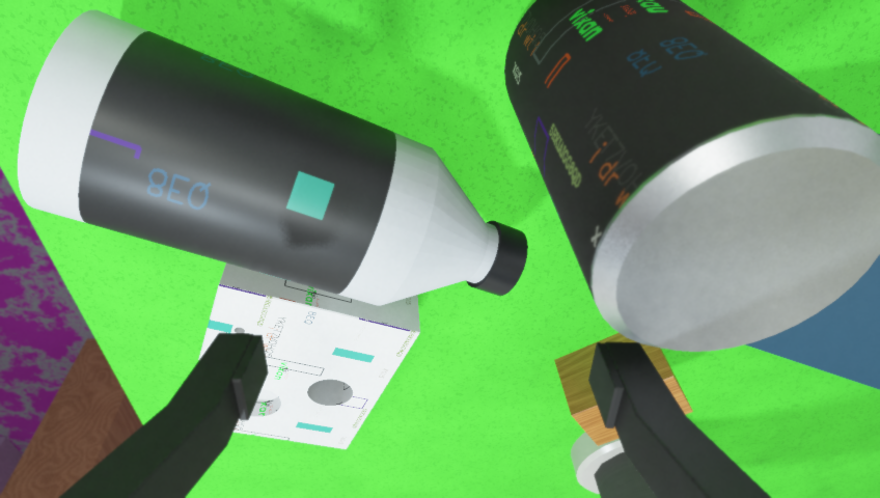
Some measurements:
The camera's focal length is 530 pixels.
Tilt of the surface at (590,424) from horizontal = 0°
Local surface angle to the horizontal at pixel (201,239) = 14°
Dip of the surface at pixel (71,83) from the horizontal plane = 48°
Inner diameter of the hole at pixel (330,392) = 0.9 inches
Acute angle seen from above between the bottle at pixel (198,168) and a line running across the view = 27°
